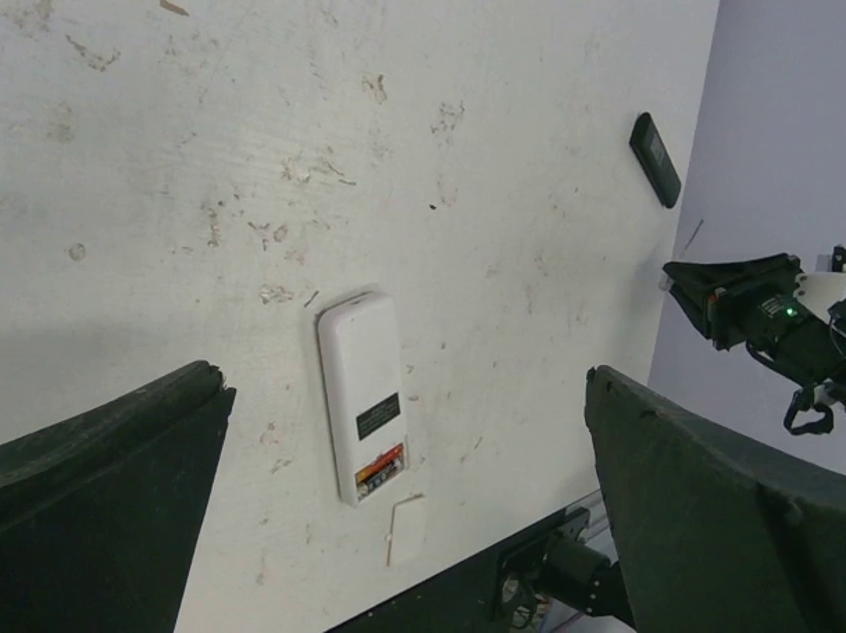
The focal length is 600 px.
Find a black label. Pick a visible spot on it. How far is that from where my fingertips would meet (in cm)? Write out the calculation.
Where the fingertips would meet: pixel (402, 375), depth ≈ 14.9 cm
Black label: pixel (384, 411), depth ≈ 37.7 cm
Forward = object depth - fingertip depth = 37.7 - 14.9 = 22.8 cm
Right of the fingertips ≈ -1.9 cm
Down from the fingertips ≈ 4.8 cm
Straight-line distance = sqrt(forward^2 + right^2 + down^2) = sqrt(22.8^2 + (-1.9)^2 + 4.8^2) = 23.4 cm
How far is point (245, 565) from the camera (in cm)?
33.7
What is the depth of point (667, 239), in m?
0.78
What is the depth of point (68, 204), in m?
0.23
